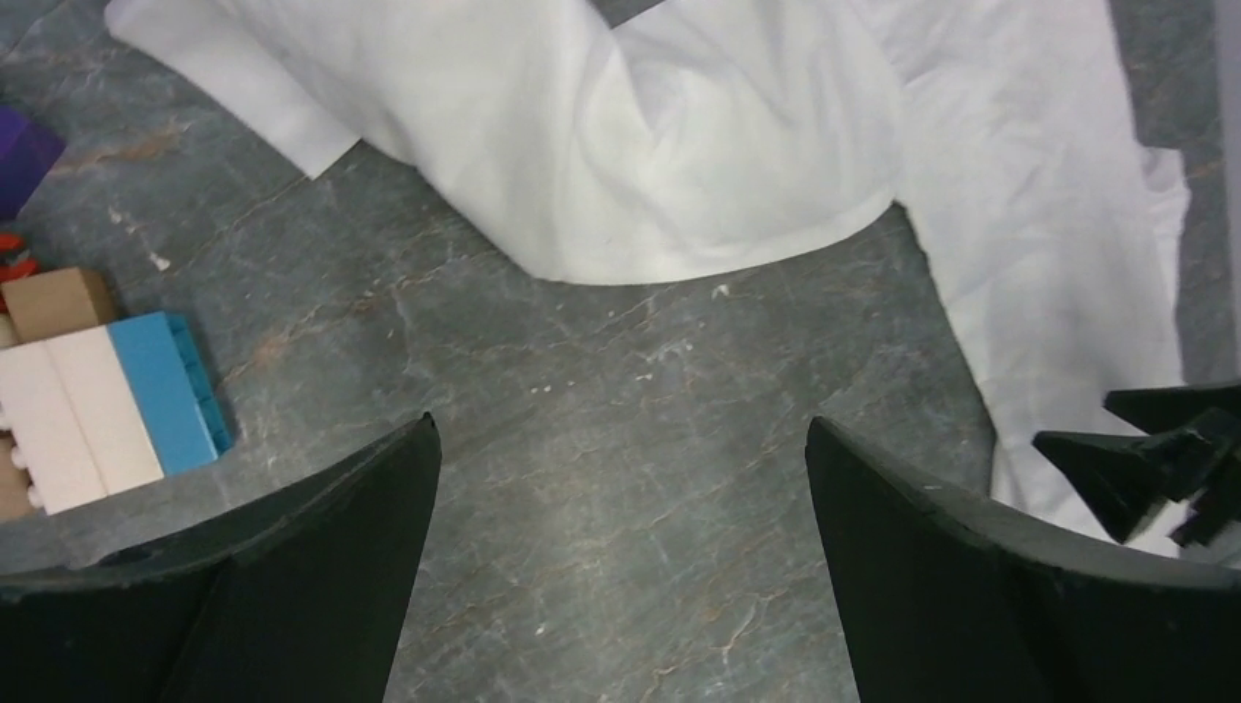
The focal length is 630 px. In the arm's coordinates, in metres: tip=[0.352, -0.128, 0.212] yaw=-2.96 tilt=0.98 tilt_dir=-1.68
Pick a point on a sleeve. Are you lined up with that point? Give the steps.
Sleeve: pixel (644, 132)
Going straight down, the gripper lands at: (479, 402)
Gap right in the image ≈ 0.082 m
Gap up in the image ≈ 0.144 m
Image right, in the arm's axes = (cos(yaw), sin(yaw)) = (cos(-2.96), sin(-2.96)) = (-0.984, -0.181)
Image up, in the arm's axes = (-sin(yaw), cos(yaw)) = (0.181, -0.984)
Move = gap right × image right + gap up × image up = 0.082 × (-0.984, -0.181) + 0.144 × (0.181, -0.984) = (-0.055, -0.157) m
Target = tip + move = (0.352, -0.128) + (-0.055, -0.157) = (0.297, -0.285) m
Length of the move = √((-0.055)² + (-0.157)²) = 0.166 m
Lined up (within 0.02 m)? 0.166 ≥ 0.02, so no
